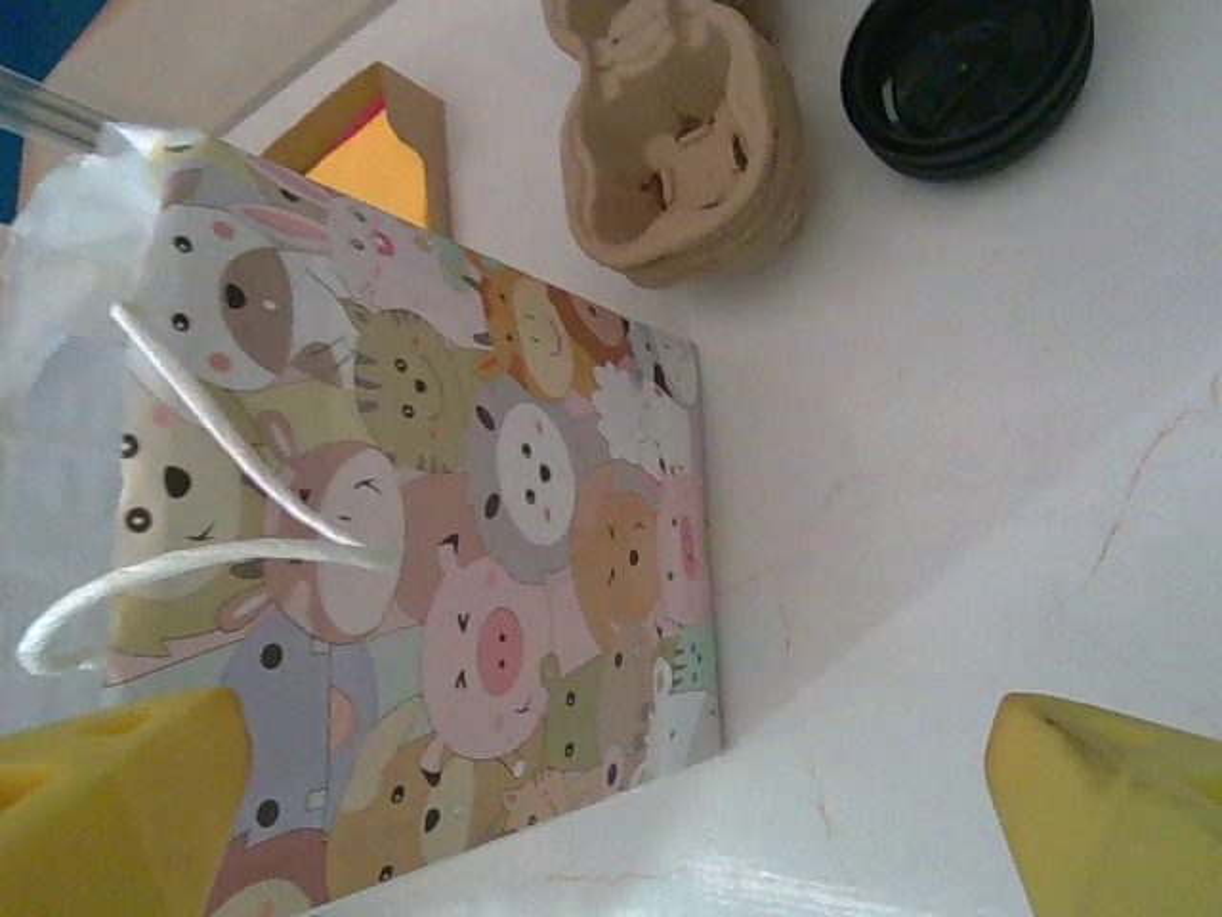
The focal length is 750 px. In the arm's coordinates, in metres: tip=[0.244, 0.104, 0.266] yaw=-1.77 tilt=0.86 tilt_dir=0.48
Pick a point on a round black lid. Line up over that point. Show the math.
Round black lid: pixel (967, 65)
Spot straight below the gripper: (992, 629)
Error right in the picture ≈ 0.012 m (as if seen from straight overhead; perspective puts the point's pixel left of the landing spot)
Error up in the picture ≈ 0.227 m
Picture right, in the arm's axes = (cos(yaw), sin(yaw)) = (cos(-1.77), sin(-1.77)) = (-0.198, -0.980)
Picture up, in the arm's axes = (-sin(yaw), cos(yaw)) = (0.980, -0.198)
Move = error right × picture right + error up × picture up = 0.012 × (-0.198, -0.980) + 0.227 × (0.980, -0.198) = (0.220, -0.057) m
New position = tip + move = (0.244, 0.104) + (0.220, -0.057) = (0.464, 0.047) m
Length of the move = √(0.220² + (-0.057)²) = 0.227 m
Lined up before moving (within 0.02 m)? 0.227 ≥ 0.02, so no
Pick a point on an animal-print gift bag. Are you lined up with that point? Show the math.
Animal-print gift bag: pixel (459, 554)
Spot straight below the gripper: (992, 629)
Error right in the picture ≈ -0.114 m
Error up in the picture ≈ 0.026 m
Picture right, in the arm's axes = (cos(yaw), sin(yaw)) = (cos(-1.77), sin(-1.77)) = (-0.198, -0.980)
Picture up, in the arm's axes = (-sin(yaw), cos(yaw)) = (0.980, -0.198)
Move = error right × picture right + error up × picture up = -0.114 × (-0.198, -0.980) + 0.026 × (0.980, -0.198) = (0.048, 0.107) m
New position = tip + move = (0.244, 0.104) + (0.048, 0.107) = (0.292, 0.211) m
Length of the move = √(0.048² + 0.107²) = 0.117 m
Lined up (within 0.02 m)? 0.117 ≥ 0.02, so no
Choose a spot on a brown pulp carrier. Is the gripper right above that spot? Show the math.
Brown pulp carrier: pixel (674, 142)
Spot straight below the gripper: (992, 629)
Error right in the picture ≈ -0.118 m
Error up in the picture ≈ 0.232 m
Picture right, in the arm's axes = (cos(yaw), sin(yaw)) = (cos(-1.77), sin(-1.77)) = (-0.198, -0.980)
Picture up, in the arm's axes = (-sin(yaw), cos(yaw)) = (0.980, -0.198)
Move = error right × picture right + error up × picture up = -0.118 × (-0.198, -0.980) + 0.232 × (0.980, -0.198) = (0.251, 0.070) m
New position = tip + move = (0.244, 0.104) + (0.251, 0.070) = (0.495, 0.174) m
Length of the move = √(0.251² + 0.070²) = 0.261 m
Lined up (within 0.02 m)? 0.261 ≥ 0.02, so no
